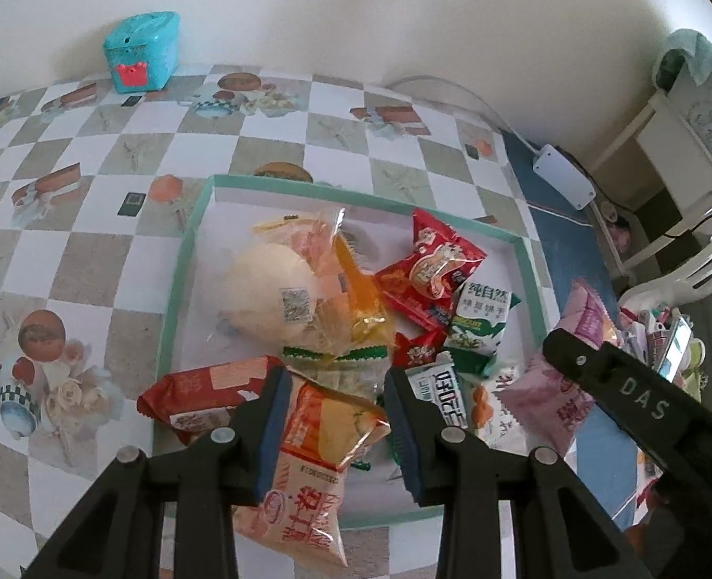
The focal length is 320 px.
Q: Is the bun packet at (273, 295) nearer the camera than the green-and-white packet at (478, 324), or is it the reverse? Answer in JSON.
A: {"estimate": "bun packet"}
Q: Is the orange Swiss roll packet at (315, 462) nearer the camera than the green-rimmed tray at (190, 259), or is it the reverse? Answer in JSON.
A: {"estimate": "orange Swiss roll packet"}
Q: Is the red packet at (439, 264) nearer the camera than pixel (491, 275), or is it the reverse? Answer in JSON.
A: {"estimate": "red packet at (439, 264)"}
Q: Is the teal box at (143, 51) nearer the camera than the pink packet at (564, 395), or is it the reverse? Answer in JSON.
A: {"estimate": "pink packet"}
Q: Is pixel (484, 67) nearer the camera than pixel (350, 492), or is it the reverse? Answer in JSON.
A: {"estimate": "pixel (350, 492)"}
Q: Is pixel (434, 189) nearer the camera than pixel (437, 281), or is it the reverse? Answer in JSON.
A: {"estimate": "pixel (437, 281)"}
